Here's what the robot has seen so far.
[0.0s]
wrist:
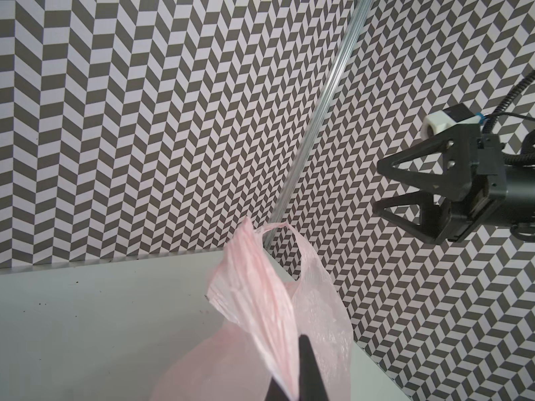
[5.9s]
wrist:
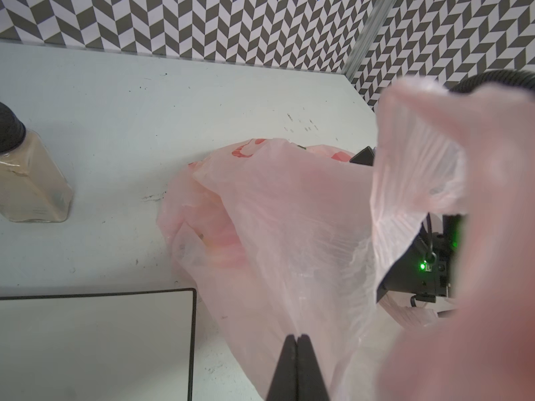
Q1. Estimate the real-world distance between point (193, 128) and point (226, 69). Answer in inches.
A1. 7.4in

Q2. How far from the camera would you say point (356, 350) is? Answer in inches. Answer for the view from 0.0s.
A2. 21.2in

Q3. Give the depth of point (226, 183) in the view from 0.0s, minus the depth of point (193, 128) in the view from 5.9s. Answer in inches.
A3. 10.3in

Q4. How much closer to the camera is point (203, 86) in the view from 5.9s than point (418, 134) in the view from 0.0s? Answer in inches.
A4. 3.7in

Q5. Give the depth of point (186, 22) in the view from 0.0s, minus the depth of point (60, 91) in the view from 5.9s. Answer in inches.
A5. 3.4in

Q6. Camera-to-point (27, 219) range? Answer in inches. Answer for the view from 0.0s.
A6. 16.6in

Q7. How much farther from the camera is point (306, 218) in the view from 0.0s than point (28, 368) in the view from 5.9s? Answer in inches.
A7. 22.5in

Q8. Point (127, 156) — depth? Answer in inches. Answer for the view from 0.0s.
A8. 18.8in

